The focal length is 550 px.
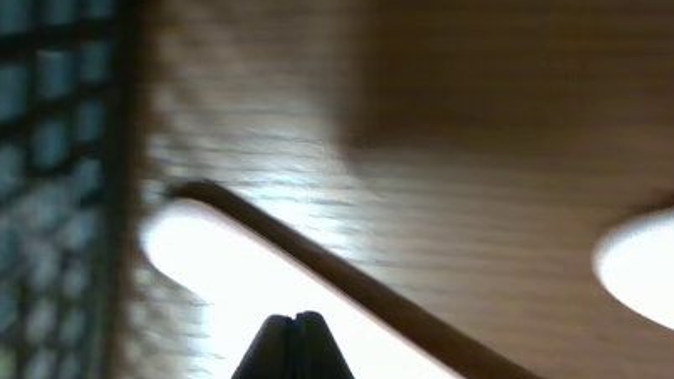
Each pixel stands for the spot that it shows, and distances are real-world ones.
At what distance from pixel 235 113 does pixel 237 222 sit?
1.10 inches

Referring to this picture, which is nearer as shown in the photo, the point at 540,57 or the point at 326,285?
the point at 540,57

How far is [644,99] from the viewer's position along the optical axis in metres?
0.120

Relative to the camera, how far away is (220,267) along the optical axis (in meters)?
0.141

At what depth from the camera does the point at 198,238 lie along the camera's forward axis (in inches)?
5.45

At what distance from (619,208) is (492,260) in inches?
1.19

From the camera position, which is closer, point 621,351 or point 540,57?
point 540,57

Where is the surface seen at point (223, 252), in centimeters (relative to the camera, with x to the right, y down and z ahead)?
(-2.9, 1.6, 13.9)

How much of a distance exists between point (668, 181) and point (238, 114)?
9.7cm

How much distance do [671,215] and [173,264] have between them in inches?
4.68

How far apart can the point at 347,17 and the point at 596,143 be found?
2.41 inches

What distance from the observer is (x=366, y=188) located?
132mm

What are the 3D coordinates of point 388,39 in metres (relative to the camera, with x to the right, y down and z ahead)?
(0.011, -0.033, 0.119)

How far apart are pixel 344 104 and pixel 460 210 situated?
1.46 inches

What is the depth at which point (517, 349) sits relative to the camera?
0.143 metres

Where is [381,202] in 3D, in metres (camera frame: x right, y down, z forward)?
(0.010, 0.003, 0.133)

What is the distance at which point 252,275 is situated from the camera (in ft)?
0.463

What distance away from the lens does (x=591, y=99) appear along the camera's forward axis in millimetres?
121

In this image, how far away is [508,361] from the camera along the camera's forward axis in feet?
0.476

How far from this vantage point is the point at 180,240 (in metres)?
0.139
